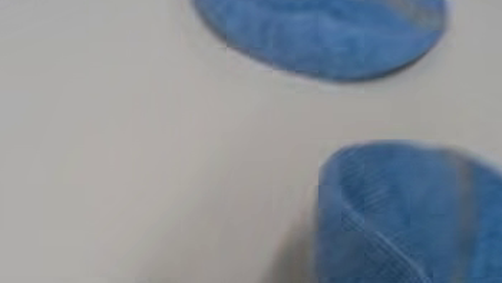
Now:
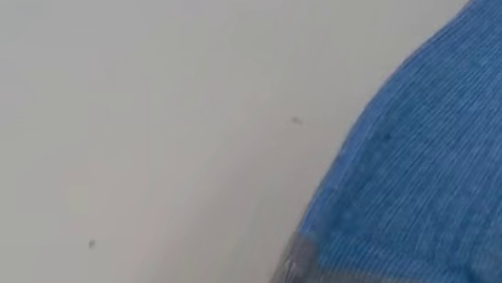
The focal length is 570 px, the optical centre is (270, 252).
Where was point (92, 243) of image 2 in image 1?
out of view
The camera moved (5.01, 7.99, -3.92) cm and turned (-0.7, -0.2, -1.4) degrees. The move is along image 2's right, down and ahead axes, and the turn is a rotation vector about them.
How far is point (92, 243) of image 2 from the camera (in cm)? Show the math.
Same point in image 1: out of view, so can't triangulate
Estimated depth ≈ 11.3 cm
